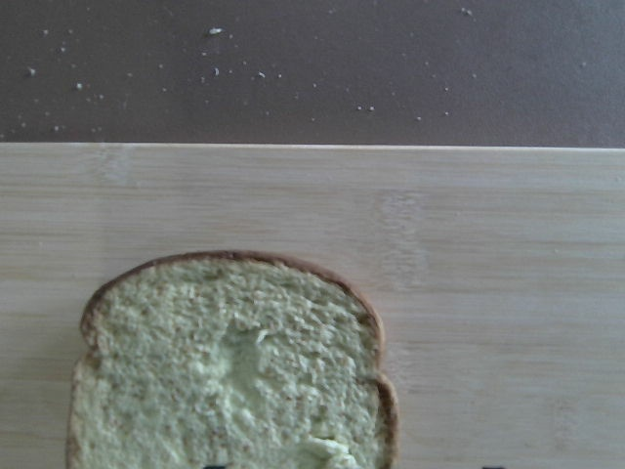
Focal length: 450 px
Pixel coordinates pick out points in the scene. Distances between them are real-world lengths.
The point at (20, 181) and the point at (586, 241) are 21.6 centimetres apart.
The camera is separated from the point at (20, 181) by 17.4 centimetres.
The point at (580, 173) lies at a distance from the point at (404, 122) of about 6.9 centimetres.
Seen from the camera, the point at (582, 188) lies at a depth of 16.9 centimetres.
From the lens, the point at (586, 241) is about 16.9 centimetres away.
